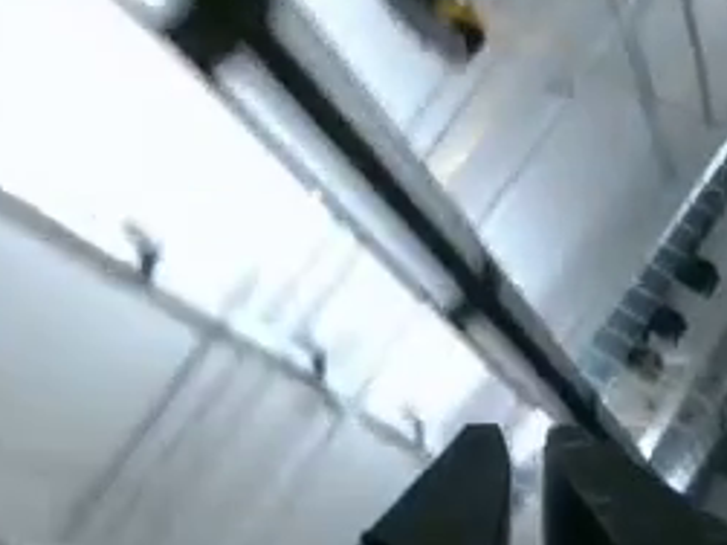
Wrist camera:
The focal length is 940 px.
1. Pixel (441, 520) or pixel (13, 372), which one's closer?
pixel (441, 520)
2. Guess how far pixel (430, 517) is from the lens. I need it in cm. Just the number.
8
3. Based on this photo, what's the distance between pixel (702, 421) and pixel (13, 372)? I need it in cm. Just the number.
311
4. If I'm looking through this camera, how far away is pixel (398, 1)? I need it in cm. Just the number.
224
